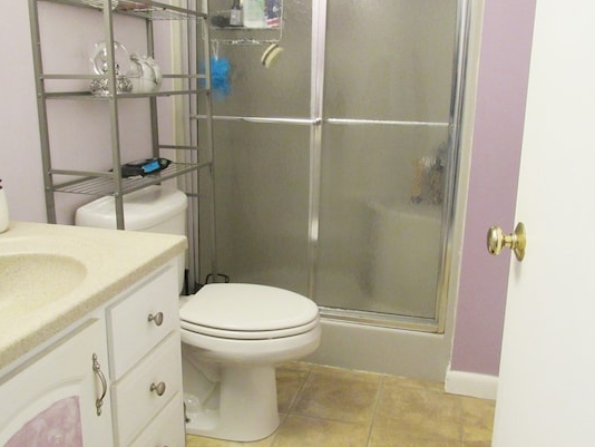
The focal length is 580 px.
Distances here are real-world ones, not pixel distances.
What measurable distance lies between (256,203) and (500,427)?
152 centimetres

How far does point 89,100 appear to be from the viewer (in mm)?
1841

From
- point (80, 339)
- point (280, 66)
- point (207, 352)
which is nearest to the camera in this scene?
point (80, 339)

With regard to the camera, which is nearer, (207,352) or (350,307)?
(207,352)

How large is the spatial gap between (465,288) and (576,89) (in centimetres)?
155

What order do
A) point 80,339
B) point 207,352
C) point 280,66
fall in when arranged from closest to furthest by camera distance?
1. point 80,339
2. point 207,352
3. point 280,66

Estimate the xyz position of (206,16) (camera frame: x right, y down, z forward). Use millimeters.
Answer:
(-350, -798, 2212)

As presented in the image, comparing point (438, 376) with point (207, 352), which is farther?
point (438, 376)

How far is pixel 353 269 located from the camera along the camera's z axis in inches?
96.8

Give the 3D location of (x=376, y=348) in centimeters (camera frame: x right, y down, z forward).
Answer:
(33, 52, 244)

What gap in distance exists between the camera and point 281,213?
8.14 ft

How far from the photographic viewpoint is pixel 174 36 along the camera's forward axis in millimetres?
2363

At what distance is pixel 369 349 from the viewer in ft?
8.05

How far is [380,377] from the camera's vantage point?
244 cm

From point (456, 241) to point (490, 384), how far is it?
577 mm

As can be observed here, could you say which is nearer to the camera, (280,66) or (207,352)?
(207,352)

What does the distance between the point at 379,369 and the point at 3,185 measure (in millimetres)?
1624

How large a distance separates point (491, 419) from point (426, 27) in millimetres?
1483

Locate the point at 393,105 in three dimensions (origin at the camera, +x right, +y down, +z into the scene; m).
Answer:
(0.38, -0.46, 2.26)

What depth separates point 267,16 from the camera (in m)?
2.29

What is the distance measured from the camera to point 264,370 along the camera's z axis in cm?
199

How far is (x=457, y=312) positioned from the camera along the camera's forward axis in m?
2.28

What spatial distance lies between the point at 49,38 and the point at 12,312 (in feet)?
2.77
